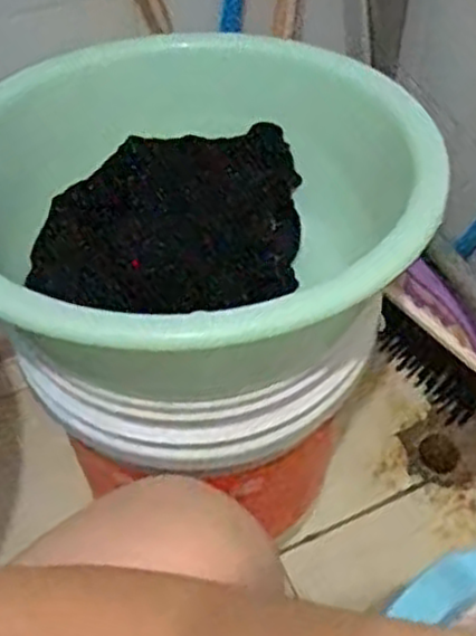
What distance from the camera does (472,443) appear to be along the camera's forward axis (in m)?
0.965

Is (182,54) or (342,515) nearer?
(182,54)

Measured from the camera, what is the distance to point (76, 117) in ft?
2.240

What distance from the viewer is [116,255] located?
66.0 centimetres

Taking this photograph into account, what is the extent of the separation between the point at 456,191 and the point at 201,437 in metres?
0.411

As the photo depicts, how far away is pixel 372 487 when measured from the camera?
0.943 metres

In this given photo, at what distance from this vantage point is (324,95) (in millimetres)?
724

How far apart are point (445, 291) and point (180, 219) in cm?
36.5

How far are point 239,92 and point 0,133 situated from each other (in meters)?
0.206

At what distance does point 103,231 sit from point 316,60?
243 millimetres

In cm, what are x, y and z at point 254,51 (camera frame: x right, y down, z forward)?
(1.4, -23.3, 70.8)

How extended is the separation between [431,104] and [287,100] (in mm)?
190

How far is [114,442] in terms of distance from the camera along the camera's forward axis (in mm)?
622

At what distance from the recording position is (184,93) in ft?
2.326

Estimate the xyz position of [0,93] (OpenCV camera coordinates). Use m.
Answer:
(-0.186, -0.176, 0.642)

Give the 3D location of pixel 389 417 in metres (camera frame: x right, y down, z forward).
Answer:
(0.177, 0.114, 0.989)

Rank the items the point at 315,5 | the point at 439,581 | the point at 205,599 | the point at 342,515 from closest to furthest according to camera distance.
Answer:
the point at 205,599, the point at 439,581, the point at 315,5, the point at 342,515

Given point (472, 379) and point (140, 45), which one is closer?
point (140, 45)

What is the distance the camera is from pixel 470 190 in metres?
0.834

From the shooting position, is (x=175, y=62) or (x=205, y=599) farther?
(x=175, y=62)

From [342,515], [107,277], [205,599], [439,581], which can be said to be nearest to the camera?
[205,599]

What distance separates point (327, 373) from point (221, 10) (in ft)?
1.229

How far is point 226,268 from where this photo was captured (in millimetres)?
697
